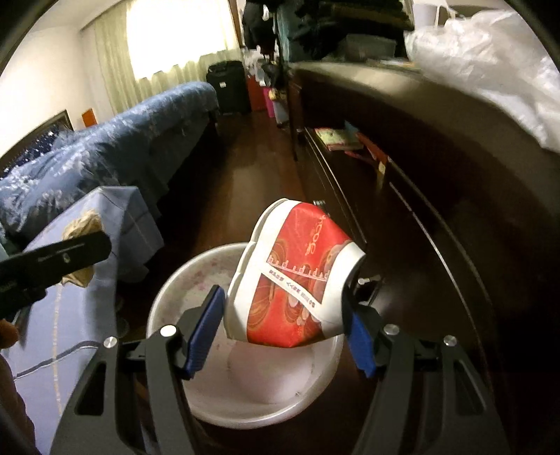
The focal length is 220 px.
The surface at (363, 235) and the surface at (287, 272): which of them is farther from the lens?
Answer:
the surface at (363, 235)
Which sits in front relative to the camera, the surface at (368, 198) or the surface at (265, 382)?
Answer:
the surface at (265, 382)
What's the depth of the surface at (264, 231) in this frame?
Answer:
roughly 12.9cm
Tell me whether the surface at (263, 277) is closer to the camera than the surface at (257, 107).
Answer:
yes
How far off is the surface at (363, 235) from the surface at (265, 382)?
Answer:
roughly 33.6cm
